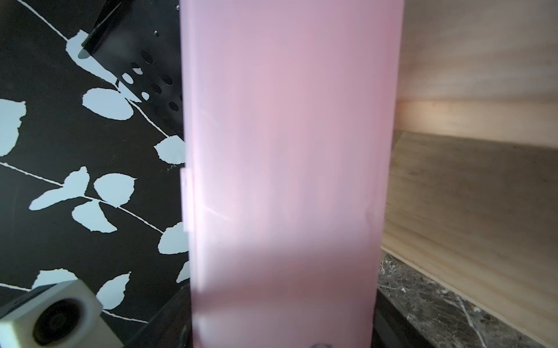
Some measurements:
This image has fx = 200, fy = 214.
Operator: Which is closest to the camera between the point at (414, 222) and the point at (110, 35)?
Robot: the point at (414, 222)
Operator: Seen from the camera, which is farther off, the point at (216, 105) or the point at (48, 277)?
Robot: the point at (48, 277)
Operator: For the log: distance between the point at (48, 277) and the point at (110, 35)? Don't use digits.
Robot: forty-eight centimetres
Operator: Next, the distance between the point at (216, 105) and the point at (144, 147). Don't use digits.
Robot: fifty-three centimetres
Operator: For this image, determine the depth of the point at (424, 213). Don't use digits.
Robot: twenty-four centimetres
Operator: Measure the point at (136, 262) to the point at (424, 213), straight line. Don't use digits.
Robot: sixty-five centimetres
Operator: What's the camera's distance to the point at (144, 147)? Don't use digits.
Robot: forty-eight centimetres
